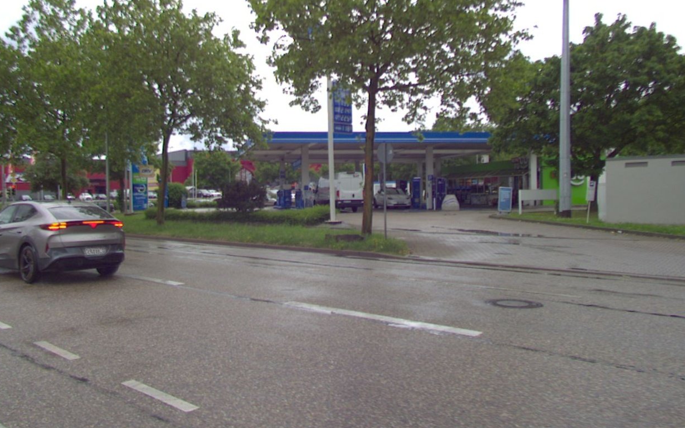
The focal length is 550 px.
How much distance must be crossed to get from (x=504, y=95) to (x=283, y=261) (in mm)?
9327

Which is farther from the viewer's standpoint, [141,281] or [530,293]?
[141,281]

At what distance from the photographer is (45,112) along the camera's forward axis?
30.5 m

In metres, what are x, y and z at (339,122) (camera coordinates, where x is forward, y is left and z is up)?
(26.04, 0.16, 4.16)

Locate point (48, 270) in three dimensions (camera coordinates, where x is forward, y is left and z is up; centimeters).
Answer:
(956, 527, -99)

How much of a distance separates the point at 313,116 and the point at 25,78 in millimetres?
18870

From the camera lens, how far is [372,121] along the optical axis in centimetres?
1808

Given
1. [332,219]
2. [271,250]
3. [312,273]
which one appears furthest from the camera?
[332,219]

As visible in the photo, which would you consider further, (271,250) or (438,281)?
(271,250)

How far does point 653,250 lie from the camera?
15191 mm

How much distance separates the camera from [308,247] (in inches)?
699

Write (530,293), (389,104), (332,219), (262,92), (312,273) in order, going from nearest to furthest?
(530,293), (312,273), (389,104), (332,219), (262,92)

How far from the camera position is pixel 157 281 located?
425 inches

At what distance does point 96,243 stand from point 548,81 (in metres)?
25.4

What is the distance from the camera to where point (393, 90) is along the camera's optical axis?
1830 cm

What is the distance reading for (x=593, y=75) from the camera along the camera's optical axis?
27.3 meters

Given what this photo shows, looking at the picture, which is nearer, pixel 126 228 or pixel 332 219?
pixel 126 228

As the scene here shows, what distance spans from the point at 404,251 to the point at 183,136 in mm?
13035

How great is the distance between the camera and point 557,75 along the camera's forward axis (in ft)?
95.7

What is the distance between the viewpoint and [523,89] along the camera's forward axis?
65.2ft

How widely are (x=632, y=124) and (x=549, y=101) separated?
3909mm

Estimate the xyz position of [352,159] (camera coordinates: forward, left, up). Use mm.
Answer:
(50802, -828, 4878)

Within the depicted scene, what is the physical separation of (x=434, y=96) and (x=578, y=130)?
679 inches
